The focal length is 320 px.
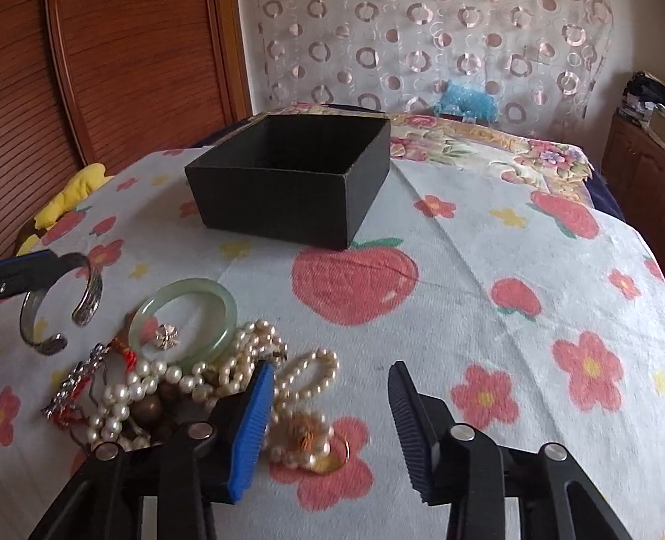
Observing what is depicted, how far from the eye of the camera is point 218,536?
0.093 metres

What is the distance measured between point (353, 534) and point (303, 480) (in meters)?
0.032

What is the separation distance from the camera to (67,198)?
0.495 meters

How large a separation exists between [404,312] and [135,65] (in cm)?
112.4

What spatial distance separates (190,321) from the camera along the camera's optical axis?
18.1 centimetres

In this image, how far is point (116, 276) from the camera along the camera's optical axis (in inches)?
8.65

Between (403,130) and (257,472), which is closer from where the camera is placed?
(257,472)

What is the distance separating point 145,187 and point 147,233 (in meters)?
0.120

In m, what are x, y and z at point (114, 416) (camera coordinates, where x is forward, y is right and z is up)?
(0.103, -0.093, -0.060)

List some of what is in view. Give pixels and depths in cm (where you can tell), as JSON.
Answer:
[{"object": "green jade bangle", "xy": [187, 320]}, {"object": "gold ring", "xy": [333, 461]}, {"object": "wooden wardrobe", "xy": [71, 43]}, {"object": "silver cuff bracelet", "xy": [56, 304]}, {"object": "open black box", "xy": [291, 179], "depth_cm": 19.2}, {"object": "strawberry-and-flower cloth", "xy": [490, 330], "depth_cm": 16.2}]

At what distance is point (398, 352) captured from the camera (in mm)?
158

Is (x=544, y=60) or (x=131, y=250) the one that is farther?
(x=544, y=60)

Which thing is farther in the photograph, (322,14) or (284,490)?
(322,14)

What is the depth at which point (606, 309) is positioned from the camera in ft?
0.535

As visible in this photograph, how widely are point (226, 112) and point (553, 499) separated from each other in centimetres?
151.8

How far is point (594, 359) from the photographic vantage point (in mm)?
138

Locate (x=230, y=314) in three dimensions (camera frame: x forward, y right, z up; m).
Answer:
(0.174, -0.057, -0.025)

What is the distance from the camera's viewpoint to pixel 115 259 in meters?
0.236
